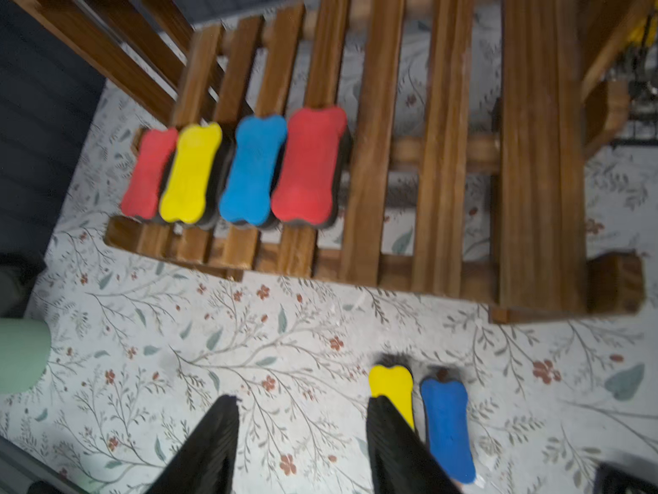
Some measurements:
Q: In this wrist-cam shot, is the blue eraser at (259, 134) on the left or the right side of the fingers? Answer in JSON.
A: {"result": "left"}
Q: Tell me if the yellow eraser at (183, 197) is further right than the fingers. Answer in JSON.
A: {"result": false}
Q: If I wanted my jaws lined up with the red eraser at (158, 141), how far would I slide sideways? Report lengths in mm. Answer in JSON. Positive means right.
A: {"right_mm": -117}
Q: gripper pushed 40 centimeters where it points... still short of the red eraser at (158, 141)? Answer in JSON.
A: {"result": false}
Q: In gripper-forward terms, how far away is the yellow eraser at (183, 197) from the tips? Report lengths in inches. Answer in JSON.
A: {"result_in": 5.2}
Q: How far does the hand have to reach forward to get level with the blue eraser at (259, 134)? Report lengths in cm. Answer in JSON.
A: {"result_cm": 14.1}
